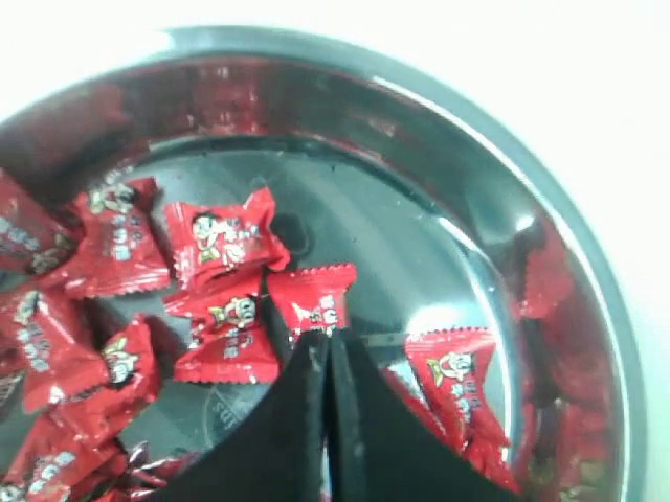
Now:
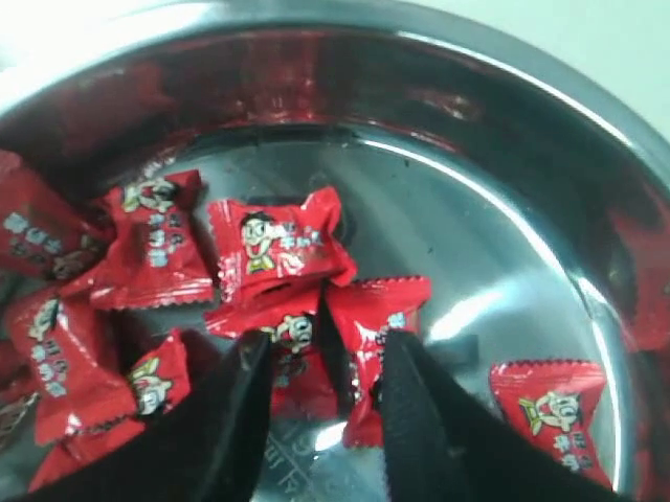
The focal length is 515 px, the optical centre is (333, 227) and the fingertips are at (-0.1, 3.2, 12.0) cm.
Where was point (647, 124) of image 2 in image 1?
[521, 144]
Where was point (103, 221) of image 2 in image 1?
[73, 222]
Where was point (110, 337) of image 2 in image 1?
[84, 320]
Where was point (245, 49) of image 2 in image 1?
[194, 74]
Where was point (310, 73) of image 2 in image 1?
[252, 93]
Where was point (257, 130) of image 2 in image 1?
[206, 140]
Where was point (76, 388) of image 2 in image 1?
[58, 363]
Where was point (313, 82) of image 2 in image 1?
[255, 100]
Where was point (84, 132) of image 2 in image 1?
[53, 146]
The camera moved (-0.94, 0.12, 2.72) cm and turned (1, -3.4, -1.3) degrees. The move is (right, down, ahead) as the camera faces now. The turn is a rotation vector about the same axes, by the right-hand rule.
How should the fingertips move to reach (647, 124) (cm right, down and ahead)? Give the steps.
In image 1: (521, 144)
Lens distortion: small
Without the rotation = (521, 144) rotated by (-1, 3.4, 1.3) degrees = (558, 156)
Disparity in x = 558 − 647 = -89 px
Pixels from centre = 558 − 333 = 225 px
Depth = (focal length × move right − pixels from centre × move ahead) ÷ disparity = (515 × (-0.94) − 225 × 2.72) ÷ (-89) = (-484.1 − 612) ÷ (-89) = -1096.1 ÷ (-89) = 12.3 cm
Right of the camera = (x − centre x) × depth ÷ focal length = (647 − 333) × 12.3 ÷ 515 = 7.5 cm
Down from the camera = (y − centre y) × depth ÷ focal length = (124 − 227) × 12.3 ÷ 515 = -2.5 cm
Offset = (right, down, depth) − fingertips = (7.5, -2.5, 12.3) − (-0.1, 3.2, 12.0) = (7.6, -5.7, 0.3) cm
If I closed now, would that point be between the fingertips? no
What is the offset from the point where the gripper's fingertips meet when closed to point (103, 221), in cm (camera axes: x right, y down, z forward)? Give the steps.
In image 1: (73, 222)
Lens distortion: small
Without the rotation = (73, 222) rotated by (-1, 3.4, 1.3) degrees = (110, 226)
Disparity in x = 110 − 103 = 7 px, too small to triangulate
Depth ≈ 13.3 cm
Right of the camera = (x − centre x) × depth ÷ focal length = (103 − 333) × 13.3 ÷ 515 = -5.9 cm
Down from the camera = (y − centre y) × depth ÷ focal length = (221 − 227) × 13.3 ÷ 515 = -0.2 cm
Offset = (right, down, depth) − fingertips = (-5.9, -0.2, 13.3) − (-0.1, 3.2, 12.0) = (-5.8, -3.4, 1.3) cm
If I closed now, would that point be between the fingertips? no
